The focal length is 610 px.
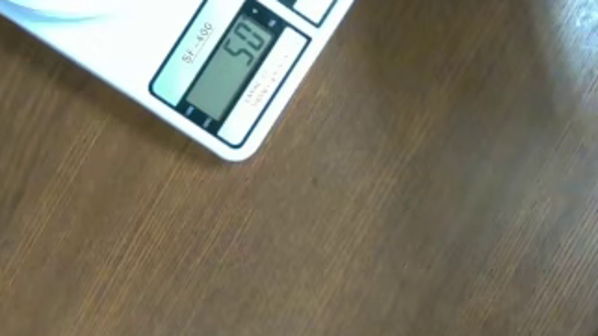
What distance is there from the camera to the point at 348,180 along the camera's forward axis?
324mm

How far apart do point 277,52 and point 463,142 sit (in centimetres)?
10.9

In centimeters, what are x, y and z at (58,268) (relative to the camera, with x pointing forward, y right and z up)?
(30.1, -12.7, -5.3)

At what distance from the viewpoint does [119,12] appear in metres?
0.285

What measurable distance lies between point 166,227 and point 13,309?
92 mm

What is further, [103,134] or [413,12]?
[413,12]

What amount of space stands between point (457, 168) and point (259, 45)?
0.122m

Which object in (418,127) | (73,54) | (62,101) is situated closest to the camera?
(73,54)

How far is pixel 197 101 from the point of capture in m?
0.296

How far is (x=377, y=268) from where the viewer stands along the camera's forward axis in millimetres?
324

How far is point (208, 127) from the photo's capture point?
29.8 centimetres

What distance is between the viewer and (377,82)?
12.94 inches

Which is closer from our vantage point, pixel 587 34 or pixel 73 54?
pixel 73 54

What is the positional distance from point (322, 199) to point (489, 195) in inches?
3.43

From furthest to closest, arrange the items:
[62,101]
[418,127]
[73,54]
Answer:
[418,127] > [62,101] > [73,54]

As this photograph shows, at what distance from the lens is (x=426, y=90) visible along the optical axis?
332 mm

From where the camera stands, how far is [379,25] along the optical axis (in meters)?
0.330

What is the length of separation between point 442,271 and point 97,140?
19.4 cm

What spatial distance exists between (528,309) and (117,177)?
22.5 cm

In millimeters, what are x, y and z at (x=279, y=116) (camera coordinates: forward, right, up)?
(321, -11, 27)

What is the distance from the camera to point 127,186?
308 mm

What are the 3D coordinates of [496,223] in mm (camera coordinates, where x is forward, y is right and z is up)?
(334, 101, -29)

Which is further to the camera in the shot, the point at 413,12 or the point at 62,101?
the point at 413,12
